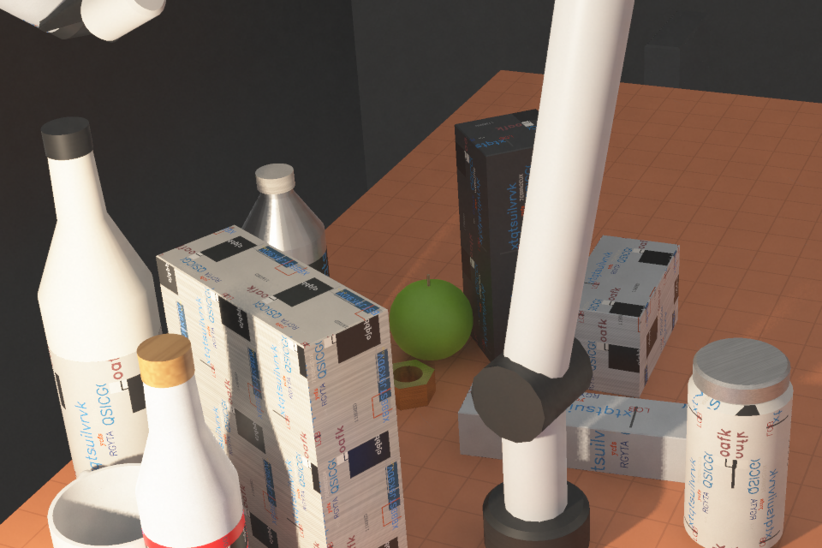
[request] Given the spot at pixel (x=525, y=489) and the spot at pixel (x=648, y=79), return the one farther from the camera. Reply in plain English.
[reply] The spot at pixel (x=648, y=79), I'd say.
[request] In three-dimensional space, how far apart are the box located at (x=292, y=390) and the jar located at (x=737, y=444)? Roughly is fine. Reply in plain English.
[reply] Estimated: 290mm.
[request] How far away does the bottle located at (x=94, y=309) sit from the point where this was shot? Roughly is fine. Reply in plain English.
[reply] Looks like 935mm.
[request] Work out whether the jar located at (x=737, y=444) or the nut located at (x=413, y=384) is the more distant one. Reply in plain English.
[reply] Farther: the nut
[request] How much farther into the scene does the spot at pixel (x=623, y=365) lie than the spot at pixel (x=727, y=468)? Roughly is fine. Reply in plain English.
[reply] By about 202mm.
